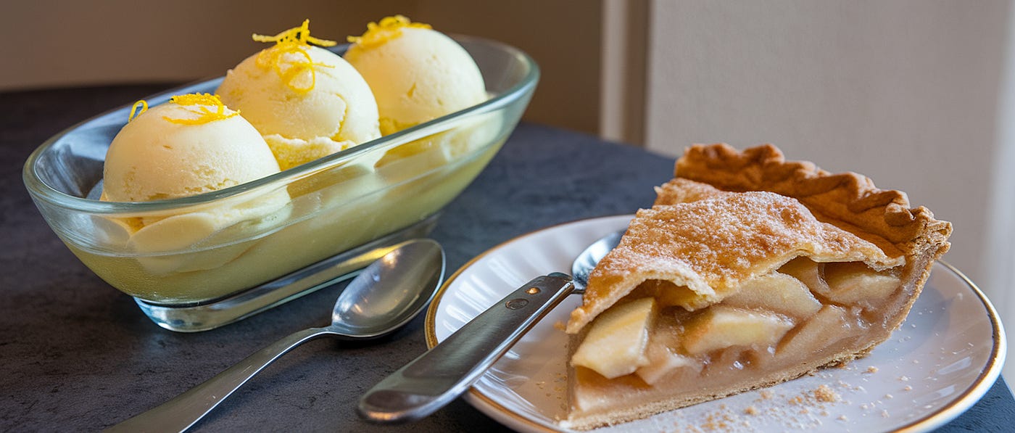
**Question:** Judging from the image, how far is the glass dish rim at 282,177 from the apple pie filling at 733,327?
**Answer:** 16.5 cm.

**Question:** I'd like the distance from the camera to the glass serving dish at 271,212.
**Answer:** 42.6 cm.

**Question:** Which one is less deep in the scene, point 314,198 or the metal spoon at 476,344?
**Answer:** The metal spoon at 476,344.

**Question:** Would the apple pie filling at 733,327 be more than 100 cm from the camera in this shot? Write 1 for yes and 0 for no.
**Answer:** 0

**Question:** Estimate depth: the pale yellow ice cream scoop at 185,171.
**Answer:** 42.6 cm.

